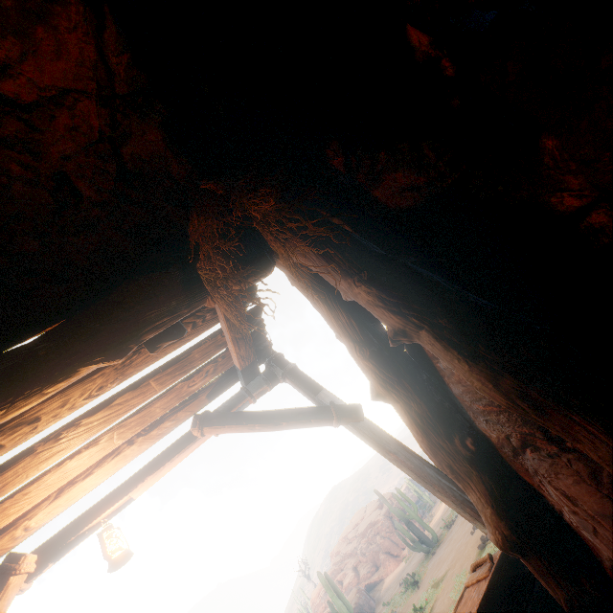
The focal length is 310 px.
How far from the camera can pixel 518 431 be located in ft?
6.73

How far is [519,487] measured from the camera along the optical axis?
2402 millimetres

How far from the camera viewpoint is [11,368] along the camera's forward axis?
6.03 ft

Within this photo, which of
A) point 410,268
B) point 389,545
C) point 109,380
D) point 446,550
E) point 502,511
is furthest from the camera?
point 389,545

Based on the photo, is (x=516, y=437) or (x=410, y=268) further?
(x=516, y=437)

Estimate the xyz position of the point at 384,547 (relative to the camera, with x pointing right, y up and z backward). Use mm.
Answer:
(6355, -19612, -24953)

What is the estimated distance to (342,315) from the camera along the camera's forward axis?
8.96ft

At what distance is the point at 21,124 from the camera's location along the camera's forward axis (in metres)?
1.52

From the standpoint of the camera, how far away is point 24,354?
188cm

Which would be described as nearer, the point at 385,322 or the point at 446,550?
the point at 385,322

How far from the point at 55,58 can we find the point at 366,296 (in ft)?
6.59

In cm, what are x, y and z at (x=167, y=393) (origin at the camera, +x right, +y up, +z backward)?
(-164, -102, -360)

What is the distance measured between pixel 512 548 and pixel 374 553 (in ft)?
98.3

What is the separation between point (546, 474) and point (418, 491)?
3614 centimetres

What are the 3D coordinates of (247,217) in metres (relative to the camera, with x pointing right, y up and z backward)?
(-0.45, 0.68, -2.36)

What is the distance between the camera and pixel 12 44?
1.39 metres

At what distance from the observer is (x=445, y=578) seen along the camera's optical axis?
35.4 ft

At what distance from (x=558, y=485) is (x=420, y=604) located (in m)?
12.6

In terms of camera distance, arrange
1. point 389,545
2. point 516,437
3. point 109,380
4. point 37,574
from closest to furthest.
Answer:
1. point 516,437
2. point 109,380
3. point 37,574
4. point 389,545

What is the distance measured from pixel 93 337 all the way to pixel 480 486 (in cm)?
307

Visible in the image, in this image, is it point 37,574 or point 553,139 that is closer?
point 553,139

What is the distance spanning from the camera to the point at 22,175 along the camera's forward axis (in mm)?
1605

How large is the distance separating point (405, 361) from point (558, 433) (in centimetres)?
120
